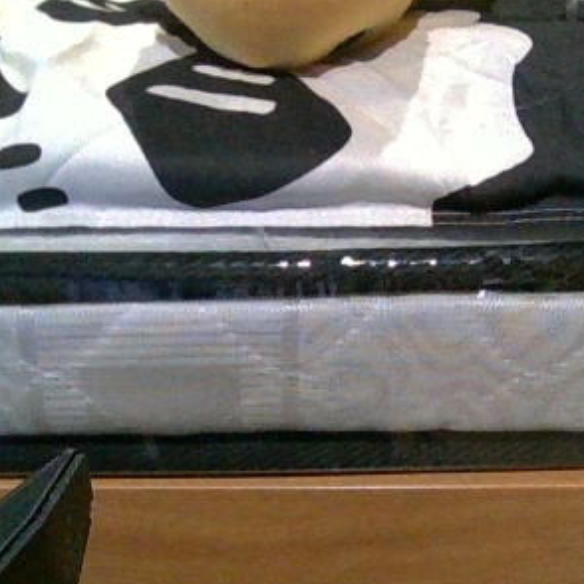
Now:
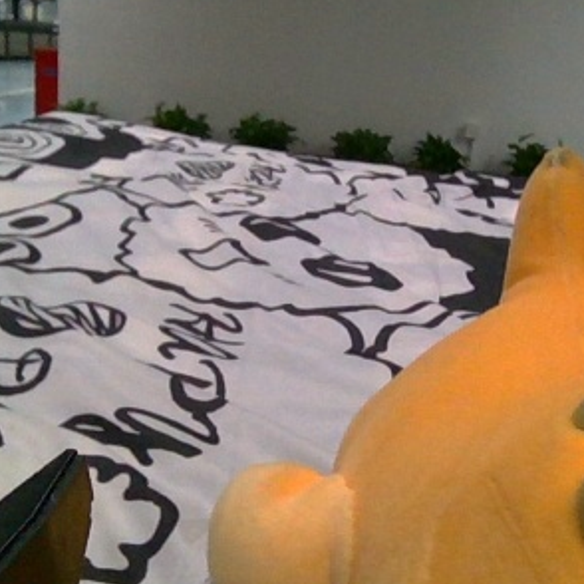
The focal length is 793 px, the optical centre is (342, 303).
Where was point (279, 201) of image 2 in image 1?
out of view
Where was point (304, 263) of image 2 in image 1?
out of view
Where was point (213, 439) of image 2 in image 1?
out of view
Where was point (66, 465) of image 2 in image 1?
on the gripper
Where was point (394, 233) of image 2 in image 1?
out of view
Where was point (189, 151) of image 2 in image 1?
out of view
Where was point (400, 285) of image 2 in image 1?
out of view
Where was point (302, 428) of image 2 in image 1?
out of view
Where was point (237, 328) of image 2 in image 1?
out of view
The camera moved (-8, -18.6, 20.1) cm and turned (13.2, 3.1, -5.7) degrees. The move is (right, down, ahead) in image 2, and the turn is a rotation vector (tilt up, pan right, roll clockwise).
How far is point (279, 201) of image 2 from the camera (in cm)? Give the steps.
In image 1: out of view, so can't triangulate
Estimated depth ≈ 90.2 cm
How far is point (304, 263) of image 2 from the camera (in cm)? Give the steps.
In image 1: out of view, so can't triangulate
Estimated depth ≈ 68.7 cm
